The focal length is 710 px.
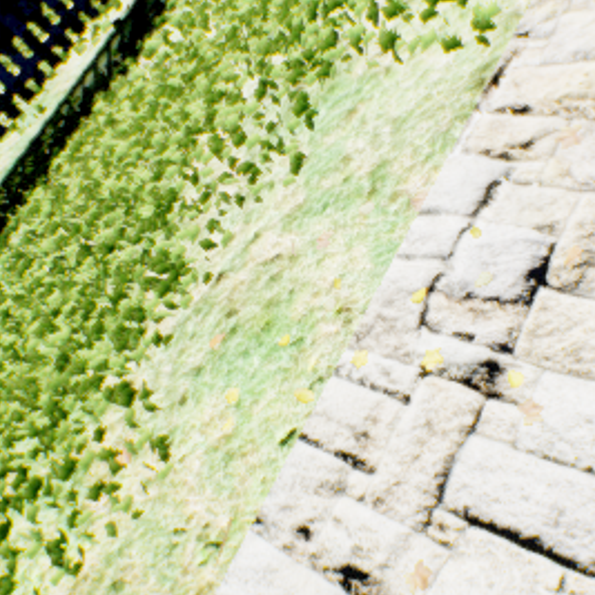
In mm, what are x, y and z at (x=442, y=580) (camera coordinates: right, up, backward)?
(423, -816, -2112)

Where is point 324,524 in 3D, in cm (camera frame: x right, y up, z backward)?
(9, -76, -245)

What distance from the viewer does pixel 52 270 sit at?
4.74 meters

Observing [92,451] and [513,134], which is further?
[92,451]

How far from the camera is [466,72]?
3328mm

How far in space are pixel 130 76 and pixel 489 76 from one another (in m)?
3.58

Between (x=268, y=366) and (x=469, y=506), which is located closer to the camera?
(x=469, y=506)

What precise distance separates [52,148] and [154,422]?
337 centimetres

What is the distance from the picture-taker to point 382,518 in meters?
2.33

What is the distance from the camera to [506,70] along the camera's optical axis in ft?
10.1

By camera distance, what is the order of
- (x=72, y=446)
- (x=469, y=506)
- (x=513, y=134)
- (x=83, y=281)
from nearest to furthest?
(x=469, y=506) → (x=513, y=134) → (x=72, y=446) → (x=83, y=281)

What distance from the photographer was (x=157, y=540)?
2.96 metres

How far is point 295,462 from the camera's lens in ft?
8.72

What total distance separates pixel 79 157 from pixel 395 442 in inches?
154

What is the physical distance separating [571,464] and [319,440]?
92 cm

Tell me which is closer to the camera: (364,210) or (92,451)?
(364,210)

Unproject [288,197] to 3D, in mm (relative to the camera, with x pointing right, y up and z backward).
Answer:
(-43, 525, -3653)

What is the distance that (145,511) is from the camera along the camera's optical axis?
10.1 feet

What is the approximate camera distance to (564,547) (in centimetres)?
196

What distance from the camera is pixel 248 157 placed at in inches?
161

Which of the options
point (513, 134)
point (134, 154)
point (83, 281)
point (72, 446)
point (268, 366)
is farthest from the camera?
point (134, 154)

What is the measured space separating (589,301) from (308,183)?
67.3 inches

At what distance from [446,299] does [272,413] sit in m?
0.86
